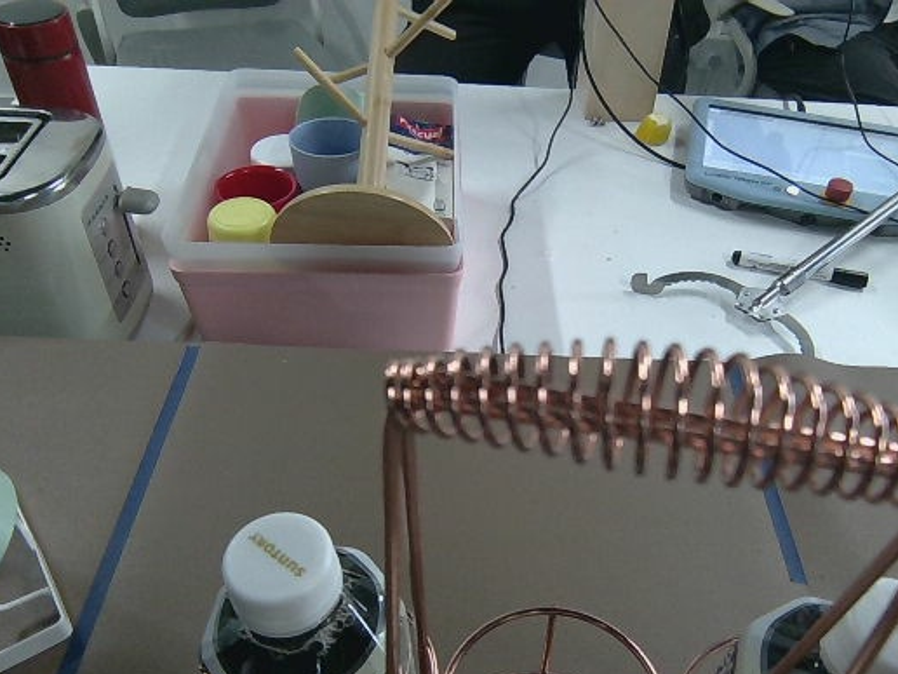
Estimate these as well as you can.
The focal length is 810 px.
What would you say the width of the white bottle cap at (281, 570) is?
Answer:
Approx. 1.2 inches
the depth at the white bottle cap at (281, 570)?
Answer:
Approx. 8.5 inches
